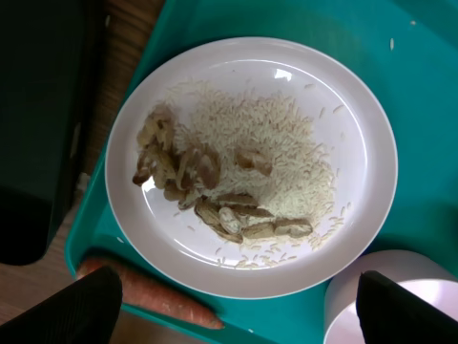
Measured in the wrist cam image, the plate seen at (255, 67)'s vertical distance from the end effector's aim line is 0.048 metres up.
Seen from the wrist camera, the plate seen at (255, 67) is offset from the fingertips by 0.009 metres to the right.
The plate seen at (255, 67) lies ahead of the gripper tips, along the gripper axis, by 0.121 metres.
